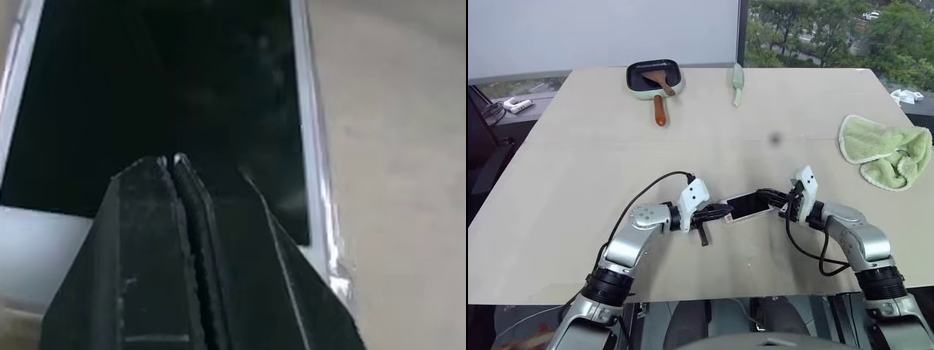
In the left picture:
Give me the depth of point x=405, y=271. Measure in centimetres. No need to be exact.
11 cm, roughly.
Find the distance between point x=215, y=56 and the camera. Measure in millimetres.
132 mm, roughly.
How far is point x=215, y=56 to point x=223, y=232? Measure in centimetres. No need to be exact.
7 cm
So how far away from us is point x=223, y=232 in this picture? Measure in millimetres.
It's roughly 73 mm from the lens.
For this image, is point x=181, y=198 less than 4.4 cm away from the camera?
no
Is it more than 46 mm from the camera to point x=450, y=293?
yes
